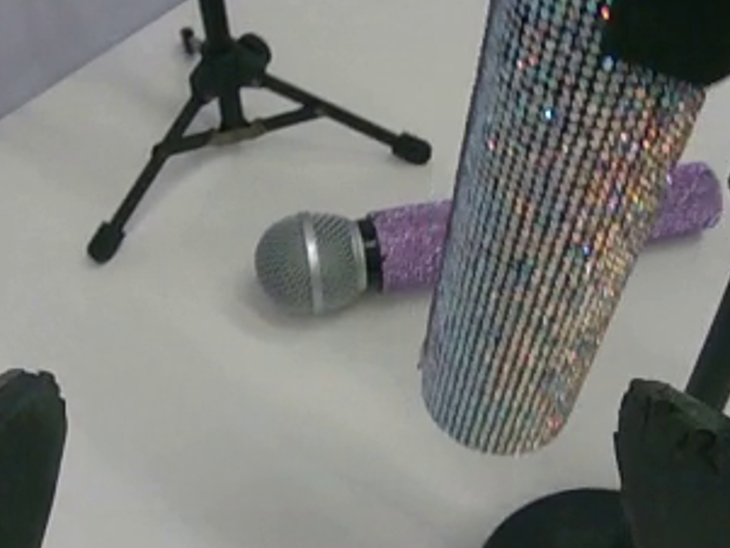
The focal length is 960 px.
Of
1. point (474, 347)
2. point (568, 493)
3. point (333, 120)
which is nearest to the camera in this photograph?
point (474, 347)

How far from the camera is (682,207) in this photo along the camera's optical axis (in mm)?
484

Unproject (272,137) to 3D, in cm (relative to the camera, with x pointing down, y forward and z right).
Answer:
(-8.2, 57.0, -5.5)

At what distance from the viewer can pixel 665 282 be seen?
0.49m

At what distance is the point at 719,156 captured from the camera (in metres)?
0.55

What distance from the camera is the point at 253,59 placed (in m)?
0.51

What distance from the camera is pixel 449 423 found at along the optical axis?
230mm

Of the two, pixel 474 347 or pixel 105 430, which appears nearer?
pixel 474 347

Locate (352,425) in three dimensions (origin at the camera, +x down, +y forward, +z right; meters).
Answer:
(0.070, 0.438, -0.006)

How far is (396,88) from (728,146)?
0.657 ft

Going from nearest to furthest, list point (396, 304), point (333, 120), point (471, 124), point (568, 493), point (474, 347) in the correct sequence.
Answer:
point (471, 124) → point (474, 347) → point (568, 493) → point (396, 304) → point (333, 120)

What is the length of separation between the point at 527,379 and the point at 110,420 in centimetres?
28.6

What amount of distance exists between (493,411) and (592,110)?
0.282ft

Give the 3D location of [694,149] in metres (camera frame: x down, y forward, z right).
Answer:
(-0.072, 0.551, 0.190)

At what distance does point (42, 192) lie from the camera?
546mm

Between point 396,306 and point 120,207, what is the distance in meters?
0.16

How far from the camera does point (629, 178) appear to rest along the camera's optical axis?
0.17 meters

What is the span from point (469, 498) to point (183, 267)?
19.6 cm

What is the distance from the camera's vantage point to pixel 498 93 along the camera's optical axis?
0.546 ft

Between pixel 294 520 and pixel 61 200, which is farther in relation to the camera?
pixel 61 200

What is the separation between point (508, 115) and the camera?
16.6cm

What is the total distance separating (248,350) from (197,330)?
0.03m

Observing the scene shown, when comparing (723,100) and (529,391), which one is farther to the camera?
(723,100)
